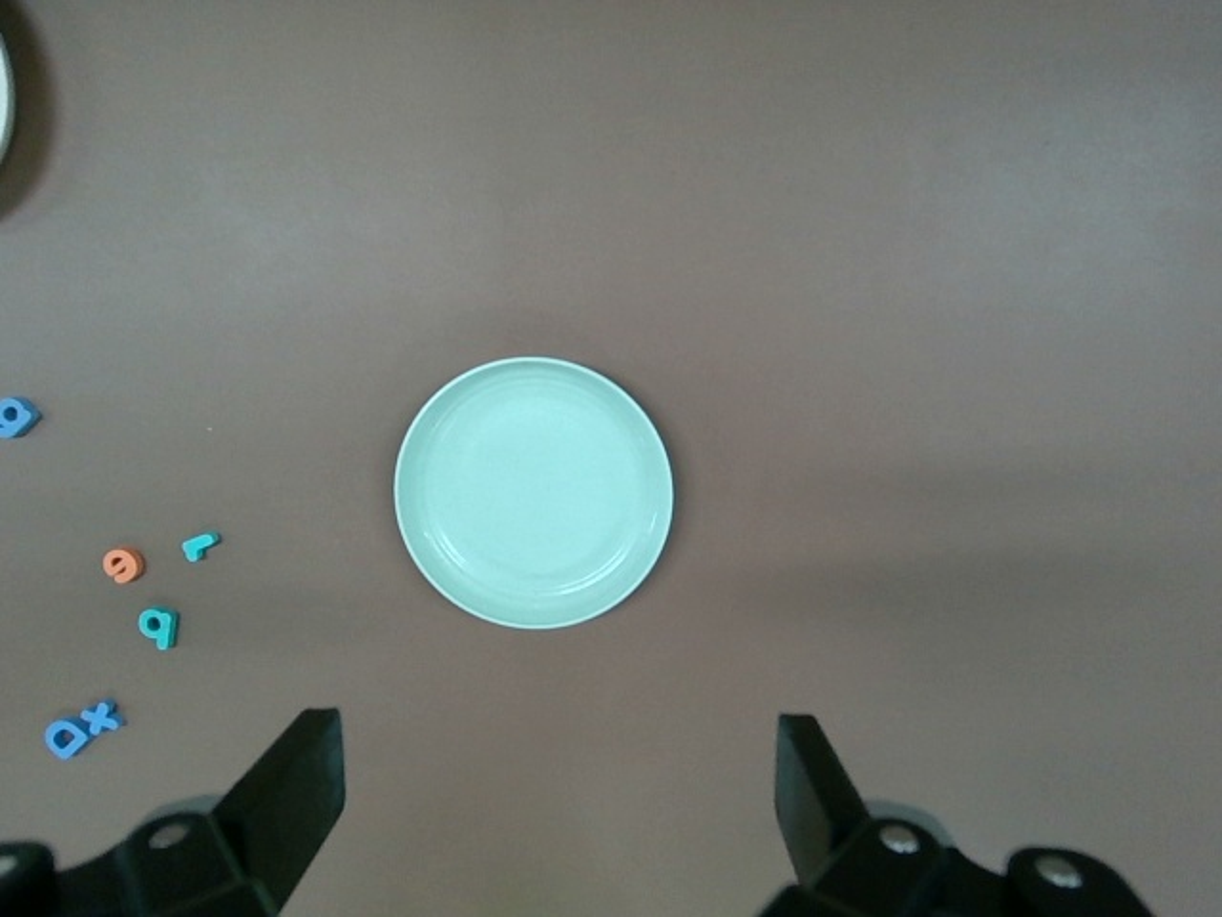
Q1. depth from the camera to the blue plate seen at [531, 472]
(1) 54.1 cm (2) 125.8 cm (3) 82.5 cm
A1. (1) 54.1 cm

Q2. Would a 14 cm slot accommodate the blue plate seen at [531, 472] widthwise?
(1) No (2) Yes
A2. (1) No

